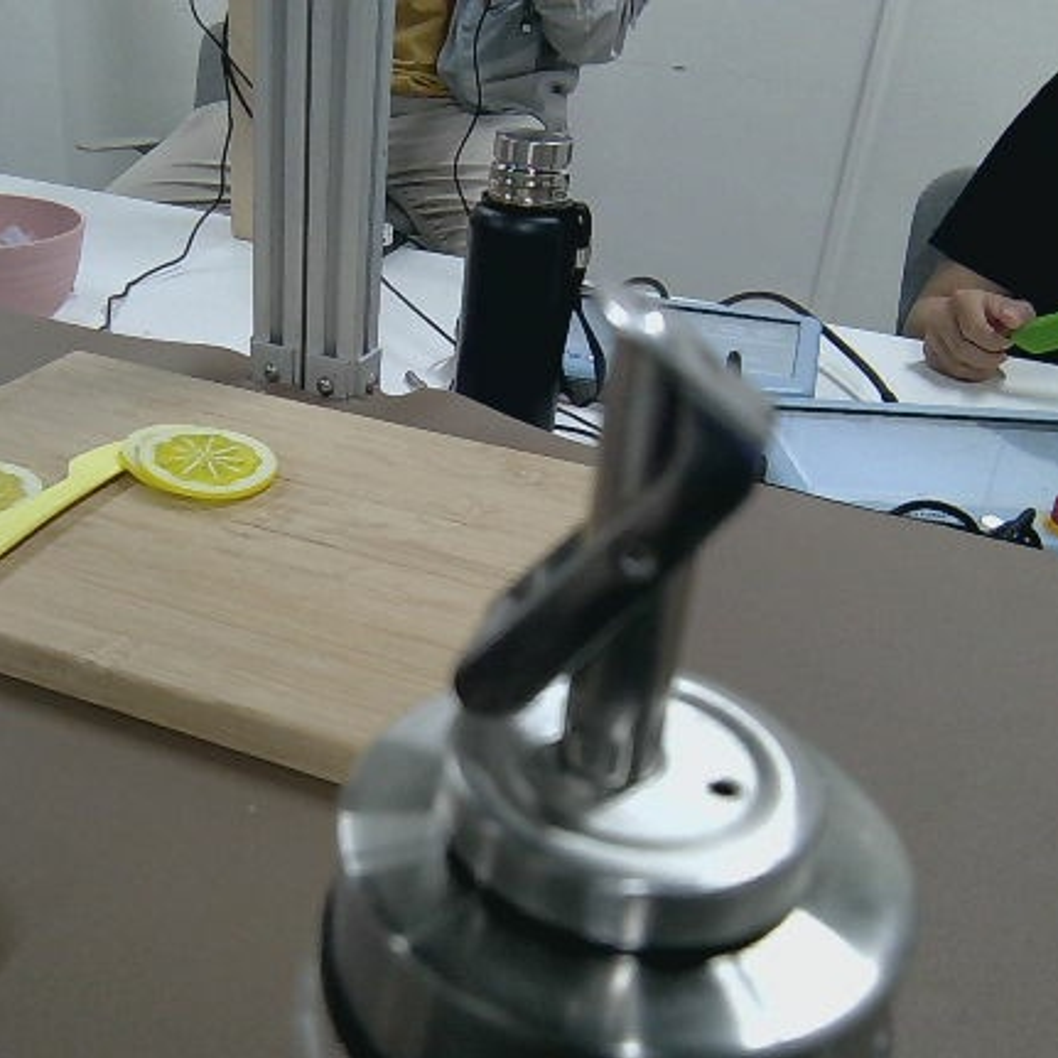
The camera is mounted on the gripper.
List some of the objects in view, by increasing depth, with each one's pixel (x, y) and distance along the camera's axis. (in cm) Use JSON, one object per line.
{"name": "yellow lemon slice", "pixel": [192, 462], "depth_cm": 48.1}
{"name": "black bottle", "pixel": [529, 241], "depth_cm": 69.2}

